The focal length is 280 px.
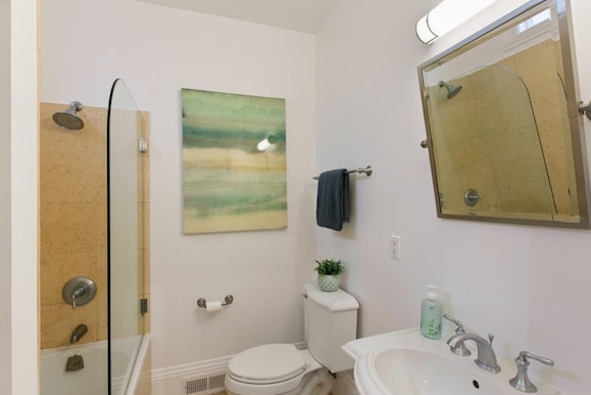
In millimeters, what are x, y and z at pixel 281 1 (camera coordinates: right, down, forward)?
(-92, -1241, 1787)

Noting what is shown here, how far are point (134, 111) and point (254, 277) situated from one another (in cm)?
130

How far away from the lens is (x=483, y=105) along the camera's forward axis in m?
0.92

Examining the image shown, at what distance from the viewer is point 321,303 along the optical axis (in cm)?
159

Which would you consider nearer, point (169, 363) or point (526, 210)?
point (526, 210)

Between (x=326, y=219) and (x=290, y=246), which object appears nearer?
(x=326, y=219)

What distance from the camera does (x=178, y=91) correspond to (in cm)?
184

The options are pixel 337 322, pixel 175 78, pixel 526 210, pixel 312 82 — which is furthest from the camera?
pixel 312 82

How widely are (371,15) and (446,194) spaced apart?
3.52 feet

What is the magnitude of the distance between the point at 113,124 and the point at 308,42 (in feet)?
5.03

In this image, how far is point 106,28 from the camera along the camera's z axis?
1.71 meters

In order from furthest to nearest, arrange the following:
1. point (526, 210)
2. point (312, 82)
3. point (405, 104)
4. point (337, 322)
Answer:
point (312, 82)
point (337, 322)
point (405, 104)
point (526, 210)

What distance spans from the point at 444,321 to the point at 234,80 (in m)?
1.86

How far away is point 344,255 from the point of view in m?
1.78

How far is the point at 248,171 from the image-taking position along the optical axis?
195cm

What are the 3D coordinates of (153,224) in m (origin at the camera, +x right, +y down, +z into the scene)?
(-0.91, 0.17, 1.79)

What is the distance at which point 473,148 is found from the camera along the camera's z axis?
97cm

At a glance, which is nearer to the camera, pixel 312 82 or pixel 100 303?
pixel 100 303

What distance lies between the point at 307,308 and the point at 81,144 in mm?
1658

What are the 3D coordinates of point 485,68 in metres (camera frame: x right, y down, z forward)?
(0.61, -0.42, 0.91)

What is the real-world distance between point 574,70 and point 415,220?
70 centimetres

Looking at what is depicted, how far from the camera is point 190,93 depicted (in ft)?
6.02

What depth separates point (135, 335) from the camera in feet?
5.14
